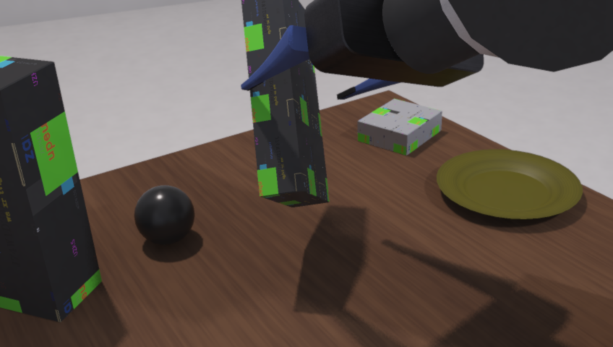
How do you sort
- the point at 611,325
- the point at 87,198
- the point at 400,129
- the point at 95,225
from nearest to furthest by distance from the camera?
the point at 611,325 → the point at 95,225 → the point at 87,198 → the point at 400,129

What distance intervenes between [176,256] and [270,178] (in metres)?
0.151

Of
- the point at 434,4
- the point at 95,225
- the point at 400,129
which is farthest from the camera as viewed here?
the point at 400,129

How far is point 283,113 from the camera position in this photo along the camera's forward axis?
57.6cm

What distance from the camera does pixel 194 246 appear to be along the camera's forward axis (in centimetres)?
67.8

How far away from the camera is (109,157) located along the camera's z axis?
2.410 m

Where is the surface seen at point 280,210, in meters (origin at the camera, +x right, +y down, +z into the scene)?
(-0.027, 0.038, 0.732)

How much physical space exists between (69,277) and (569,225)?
0.465 metres

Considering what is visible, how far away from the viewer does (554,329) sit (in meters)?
0.560

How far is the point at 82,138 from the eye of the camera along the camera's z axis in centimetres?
255.4

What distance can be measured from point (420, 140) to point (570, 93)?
212.6cm

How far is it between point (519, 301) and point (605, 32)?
303 millimetres

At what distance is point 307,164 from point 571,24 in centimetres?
27.8

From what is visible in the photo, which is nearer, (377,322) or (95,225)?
(377,322)

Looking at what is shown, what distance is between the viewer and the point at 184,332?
0.571m

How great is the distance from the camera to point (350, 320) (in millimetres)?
577

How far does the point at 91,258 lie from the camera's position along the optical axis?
61.5 centimetres

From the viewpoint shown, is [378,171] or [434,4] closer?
[434,4]

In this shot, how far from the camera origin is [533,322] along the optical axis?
568 millimetres

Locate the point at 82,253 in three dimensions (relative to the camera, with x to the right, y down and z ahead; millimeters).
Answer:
(-190, 68, 602)

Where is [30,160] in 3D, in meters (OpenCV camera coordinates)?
(-0.205, -0.009, 0.526)

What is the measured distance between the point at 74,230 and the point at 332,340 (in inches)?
9.11
